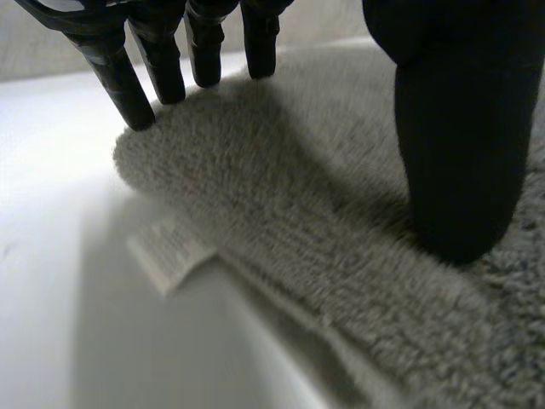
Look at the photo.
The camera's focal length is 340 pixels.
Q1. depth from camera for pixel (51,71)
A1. about 548 mm

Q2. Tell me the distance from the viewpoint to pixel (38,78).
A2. about 541 mm

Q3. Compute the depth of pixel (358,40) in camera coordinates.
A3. about 785 mm

